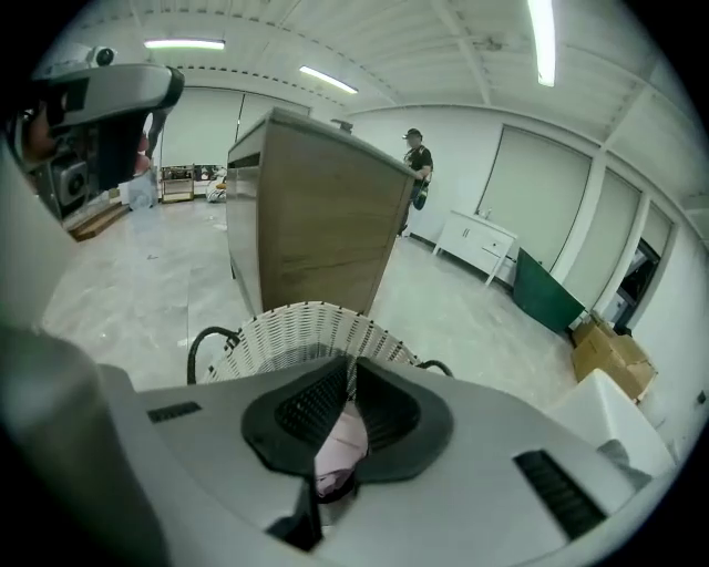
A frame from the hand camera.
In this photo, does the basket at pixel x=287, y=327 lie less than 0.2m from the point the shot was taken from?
no
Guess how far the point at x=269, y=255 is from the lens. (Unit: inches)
12.3in
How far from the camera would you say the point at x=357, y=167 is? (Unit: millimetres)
334mm
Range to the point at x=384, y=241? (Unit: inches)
22.4in
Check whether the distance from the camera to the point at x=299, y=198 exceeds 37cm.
no
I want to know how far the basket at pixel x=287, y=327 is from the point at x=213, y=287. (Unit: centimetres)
86.2cm
